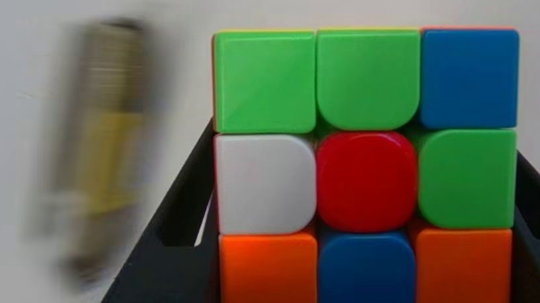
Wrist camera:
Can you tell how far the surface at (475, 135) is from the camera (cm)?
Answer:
About 7.6 centimeters
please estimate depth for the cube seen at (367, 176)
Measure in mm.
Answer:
About 79 millimeters
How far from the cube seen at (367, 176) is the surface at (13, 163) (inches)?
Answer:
About 8.7 inches
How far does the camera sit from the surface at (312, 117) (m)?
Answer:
About 0.079 meters
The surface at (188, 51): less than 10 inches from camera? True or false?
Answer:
True
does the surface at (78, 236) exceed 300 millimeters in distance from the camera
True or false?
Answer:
False
